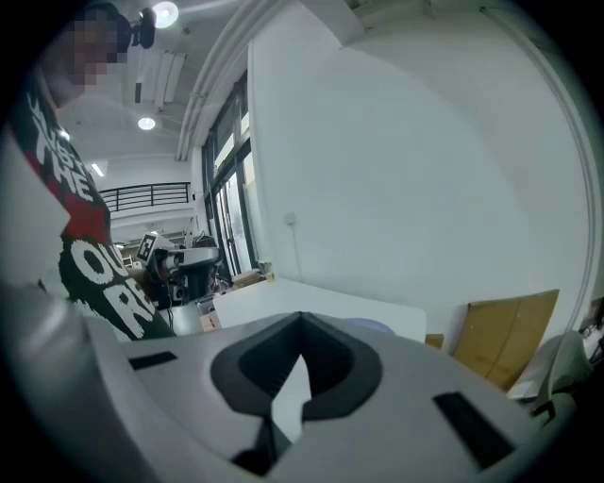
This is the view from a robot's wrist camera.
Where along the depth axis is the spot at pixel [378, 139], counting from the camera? approximately 58.6 cm
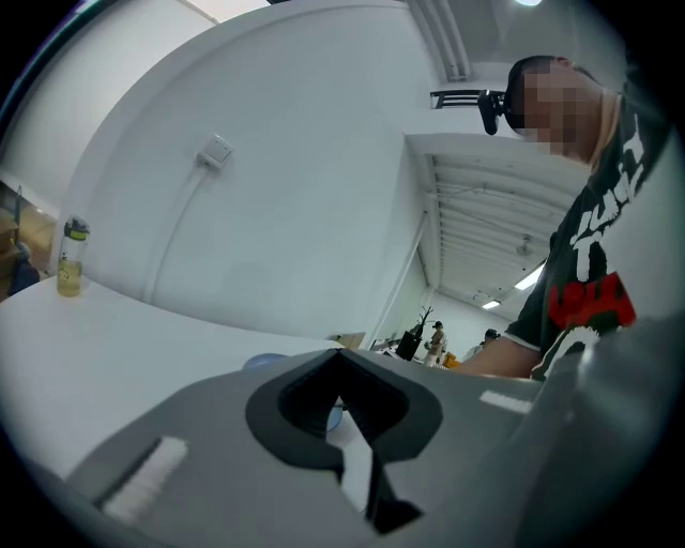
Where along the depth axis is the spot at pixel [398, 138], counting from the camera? approximately 103.8 cm
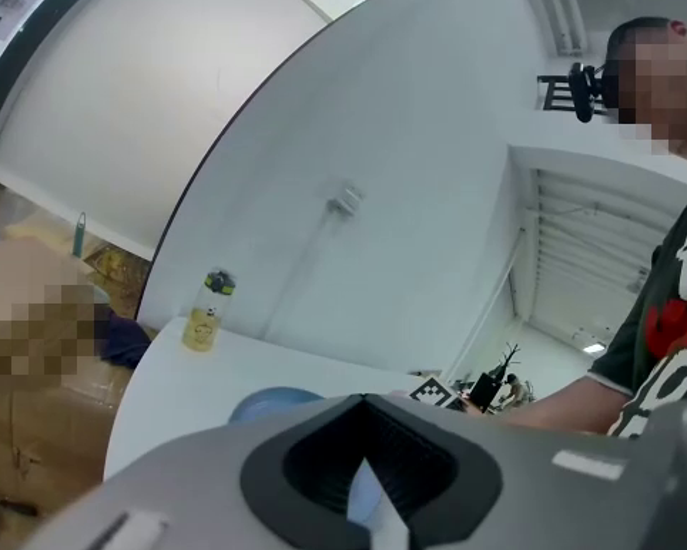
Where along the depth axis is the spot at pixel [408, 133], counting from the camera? approximately 70.2 cm
